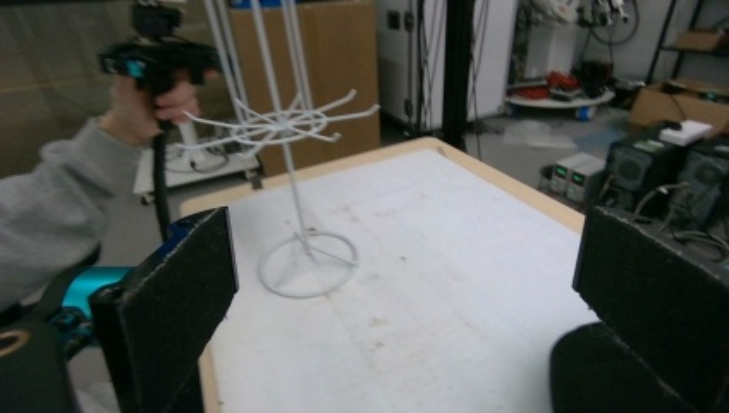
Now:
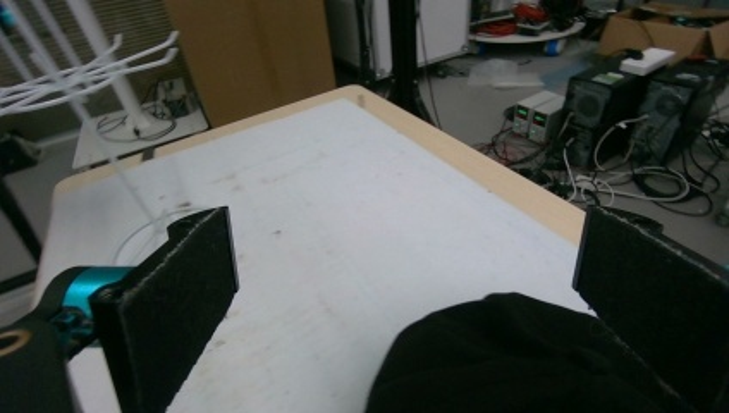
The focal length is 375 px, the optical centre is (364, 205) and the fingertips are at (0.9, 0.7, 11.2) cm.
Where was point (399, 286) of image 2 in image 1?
[525, 308]
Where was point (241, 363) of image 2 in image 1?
[403, 362]
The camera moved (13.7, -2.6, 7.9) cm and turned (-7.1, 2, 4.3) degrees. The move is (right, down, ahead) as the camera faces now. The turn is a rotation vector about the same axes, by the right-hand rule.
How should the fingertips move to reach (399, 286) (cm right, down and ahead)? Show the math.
In image 1: (525, 308)
Lens distortion: small
Corrected for the turn = (525, 308) rotated by (7.1, -2, -4.3) degrees = (511, 247)
Disparity in x = 511 - 399 = 112 px
Pixels from centre = 511 - 364 = 147 px
Depth = (focal length · move right - pixels from centre · move ahead) / disparity = (375 · 13.7 - 147 · 7.9) / 112 = (5137.5 - 1161.3) / 112 = 3976.2 / 112 = 35.5 cm
Right of the camera = (x - centre x) · depth / focal length = (399 - 364) · 35.5 / 375 = 3.3 cm
Down from the camera = (y - centre y) · depth / focal length = (286 - 205) · 35.5 / 375 = 7.7 cm
From the fingertips = (right, down, depth) - fingertips = (3.3, 7.7, 35.5) - (0.9, 0.7, 11.2) = (2.4, 7.0, 24.3) cm
Would the fingertips close on that exact spot? no
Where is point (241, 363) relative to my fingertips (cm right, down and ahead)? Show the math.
In image 1: (403, 362)
Lens distortion: small
Corrected for the turn = (403, 362) rotated by (7.1, -2, -4.3) degrees = (398, 307)
Disparity in x = 398 - 241 = 157 px
Pixels from centre = 398 - 364 = 34 px
Depth = (focal length · move right - pixels from centre · move ahead) / disparity = (375 · 13.7 - 34 · 7.9) / 157 = (5137.5 - 268.6) / 157 = 4868.9 / 157 = 31.0 cm
Right of the camera = (x - centre x) · depth / focal length = (241 - 364) · 31.0 / 375 = -10.2 cm
Down from the camera = (y - centre y) · depth / focal length = (363 - 205) · 31.0 / 375 = 13.1 cm
From the fingertips = (right, down, depth) - fingertips = (-10.2, 13.1, 31.0) - (0.9, 0.7, 11.2) = (-11.1, 12.4, 19.8) cm
Would the fingertips close on that exact spot? no
